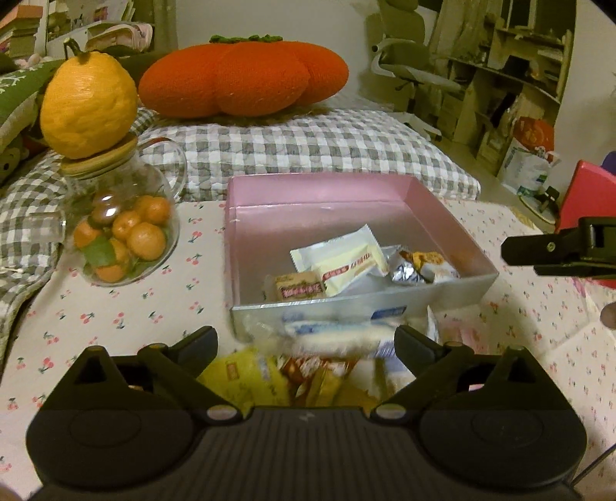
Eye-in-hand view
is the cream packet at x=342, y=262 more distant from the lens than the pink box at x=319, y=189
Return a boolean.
False
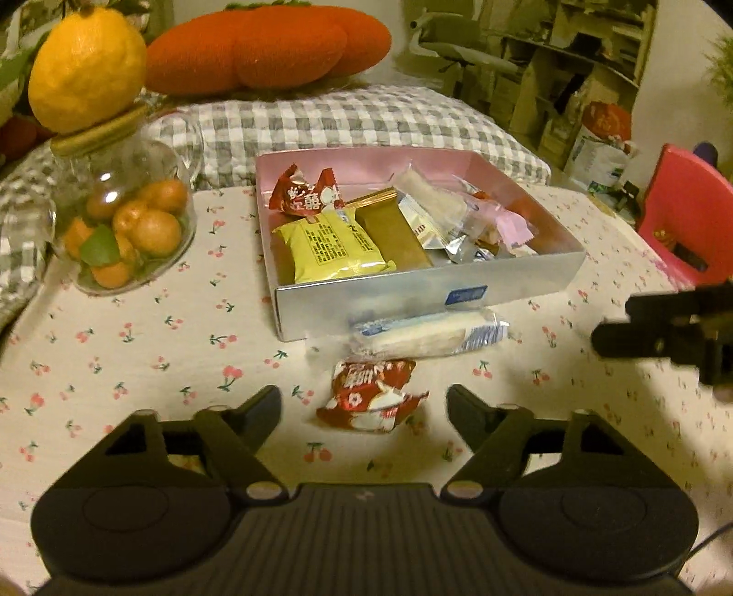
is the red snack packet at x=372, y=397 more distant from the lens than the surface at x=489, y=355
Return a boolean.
False
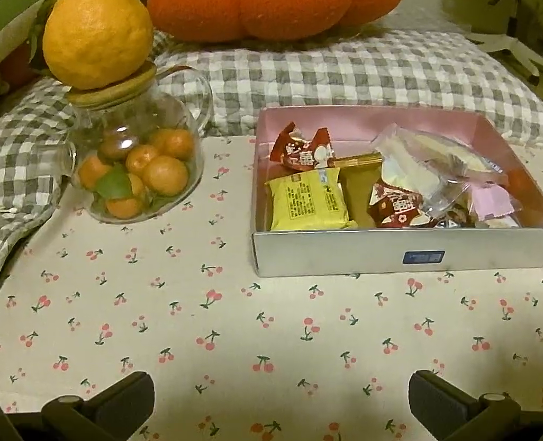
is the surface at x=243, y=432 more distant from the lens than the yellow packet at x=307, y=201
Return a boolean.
False
